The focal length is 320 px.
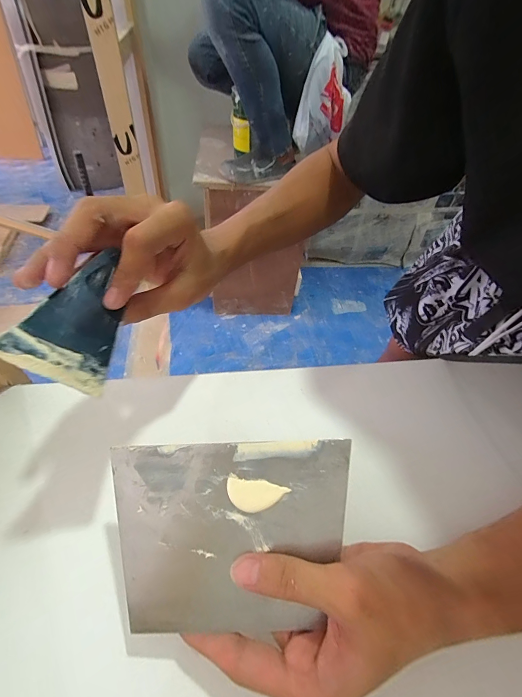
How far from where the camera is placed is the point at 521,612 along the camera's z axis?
17.6cm

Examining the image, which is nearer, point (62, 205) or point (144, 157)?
point (144, 157)

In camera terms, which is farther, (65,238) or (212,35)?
(212,35)

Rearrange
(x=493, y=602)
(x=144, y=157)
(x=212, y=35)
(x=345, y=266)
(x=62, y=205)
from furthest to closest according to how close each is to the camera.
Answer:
(x=62, y=205), (x=345, y=266), (x=144, y=157), (x=212, y=35), (x=493, y=602)

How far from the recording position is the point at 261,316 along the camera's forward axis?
1.582 metres

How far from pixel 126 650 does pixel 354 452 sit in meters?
0.211

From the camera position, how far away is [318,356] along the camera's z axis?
1438 mm

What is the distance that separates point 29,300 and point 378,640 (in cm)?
186.9

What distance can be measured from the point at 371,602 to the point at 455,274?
53.8cm

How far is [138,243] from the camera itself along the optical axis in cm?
18.8

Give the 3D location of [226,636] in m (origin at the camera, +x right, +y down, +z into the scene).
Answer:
(-0.019, 0.159, 0.175)

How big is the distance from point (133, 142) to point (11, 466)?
1.117 m

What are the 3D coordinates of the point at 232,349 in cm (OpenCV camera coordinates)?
(-12.9, 0.6, 142.8)

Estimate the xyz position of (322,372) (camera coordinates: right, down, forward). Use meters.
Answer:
(0.065, 0.026, 0.337)

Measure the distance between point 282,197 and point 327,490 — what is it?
0.958ft

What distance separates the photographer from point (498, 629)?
17.3 centimetres

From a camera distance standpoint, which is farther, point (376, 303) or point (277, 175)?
point (376, 303)

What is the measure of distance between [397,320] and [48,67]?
254.2cm

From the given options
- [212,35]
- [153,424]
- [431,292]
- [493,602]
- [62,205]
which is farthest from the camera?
[62,205]

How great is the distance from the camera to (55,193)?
7.617ft

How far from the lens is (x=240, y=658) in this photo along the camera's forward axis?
168mm

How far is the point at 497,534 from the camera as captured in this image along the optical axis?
213 mm

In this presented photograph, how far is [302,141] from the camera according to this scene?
0.967 m
